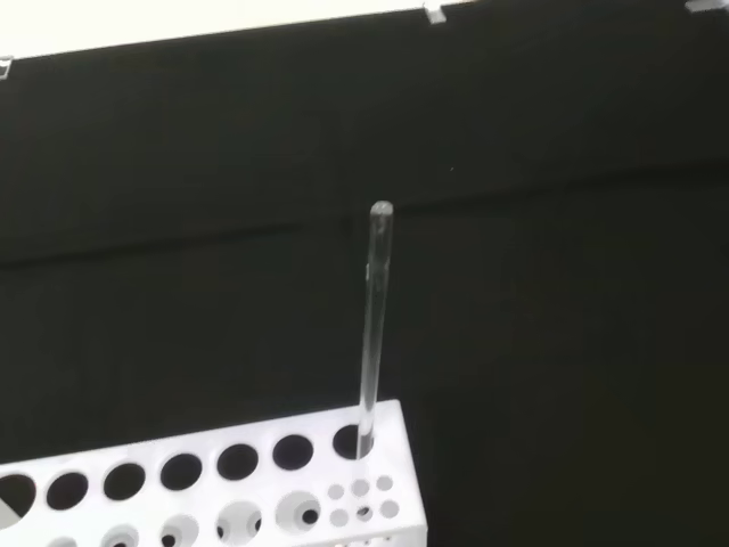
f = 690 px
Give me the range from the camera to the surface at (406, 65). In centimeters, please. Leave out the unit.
76.0
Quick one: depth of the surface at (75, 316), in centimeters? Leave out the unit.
53.9
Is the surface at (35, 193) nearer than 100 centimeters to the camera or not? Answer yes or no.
Yes.
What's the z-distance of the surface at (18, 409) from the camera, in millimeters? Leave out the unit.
485
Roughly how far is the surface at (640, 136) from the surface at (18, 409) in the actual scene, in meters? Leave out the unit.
0.574
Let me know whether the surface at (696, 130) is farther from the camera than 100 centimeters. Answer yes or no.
No.
